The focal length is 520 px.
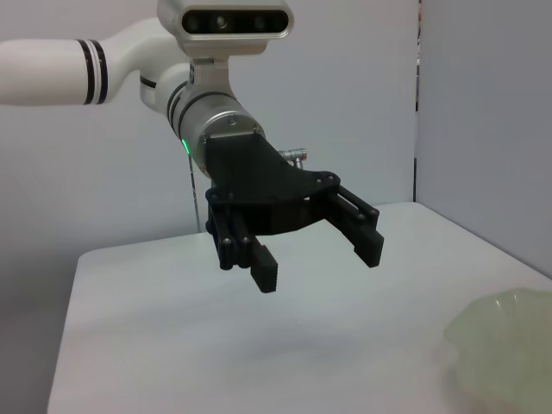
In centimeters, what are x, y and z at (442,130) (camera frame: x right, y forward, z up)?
(26.5, 86.3, 12.8)

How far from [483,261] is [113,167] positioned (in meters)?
0.567

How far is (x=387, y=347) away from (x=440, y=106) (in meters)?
0.462

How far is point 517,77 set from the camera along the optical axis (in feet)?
2.231

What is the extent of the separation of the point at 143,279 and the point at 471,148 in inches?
20.45

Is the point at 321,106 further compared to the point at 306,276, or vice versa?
the point at 321,106

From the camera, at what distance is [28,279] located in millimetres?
843

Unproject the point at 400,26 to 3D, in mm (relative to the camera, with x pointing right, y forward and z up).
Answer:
(196, 870, 302)

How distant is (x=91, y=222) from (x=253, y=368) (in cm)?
43.9

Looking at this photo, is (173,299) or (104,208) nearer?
(173,299)

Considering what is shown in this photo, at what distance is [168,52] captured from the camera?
1.573 feet

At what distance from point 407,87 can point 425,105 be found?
4.5 centimetres

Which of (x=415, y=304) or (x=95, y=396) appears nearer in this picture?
(x=95, y=396)

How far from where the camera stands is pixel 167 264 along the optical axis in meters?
0.771

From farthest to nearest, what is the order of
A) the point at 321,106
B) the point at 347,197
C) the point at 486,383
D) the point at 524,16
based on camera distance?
the point at 321,106 > the point at 524,16 > the point at 486,383 > the point at 347,197

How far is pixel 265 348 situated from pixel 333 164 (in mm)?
443

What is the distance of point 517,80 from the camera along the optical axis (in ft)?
2.239

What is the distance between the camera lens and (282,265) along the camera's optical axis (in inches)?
29.42

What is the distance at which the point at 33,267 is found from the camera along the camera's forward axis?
839 millimetres

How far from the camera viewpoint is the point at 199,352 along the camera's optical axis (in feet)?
1.832

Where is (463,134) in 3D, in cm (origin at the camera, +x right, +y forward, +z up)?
(27.9, 80.9, 11.5)

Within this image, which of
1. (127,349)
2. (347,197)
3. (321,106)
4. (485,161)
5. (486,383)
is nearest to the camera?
(347,197)

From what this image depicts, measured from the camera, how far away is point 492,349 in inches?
19.61
